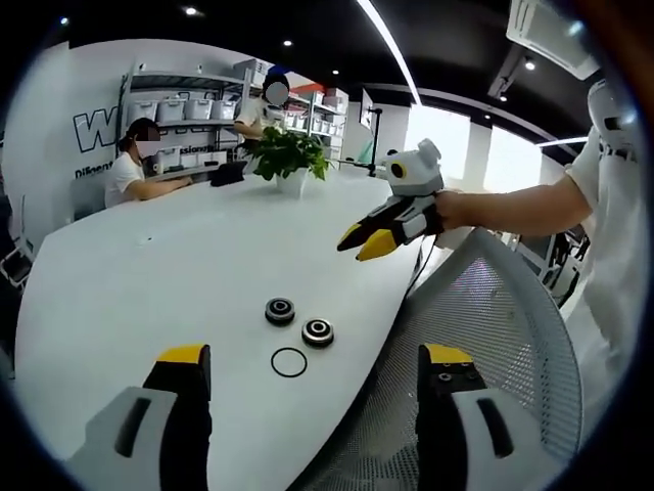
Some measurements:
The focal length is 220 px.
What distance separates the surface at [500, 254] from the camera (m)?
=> Approx. 0.207 m.
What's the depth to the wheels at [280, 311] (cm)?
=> Approx. 28.7 cm.
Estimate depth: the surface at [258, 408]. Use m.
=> Approx. 0.173 m.
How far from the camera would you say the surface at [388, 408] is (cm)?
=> Approx. 18.2 cm.
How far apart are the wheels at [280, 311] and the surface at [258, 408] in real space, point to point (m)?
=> Approx. 0.139 m.
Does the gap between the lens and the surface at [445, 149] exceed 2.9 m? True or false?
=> True.
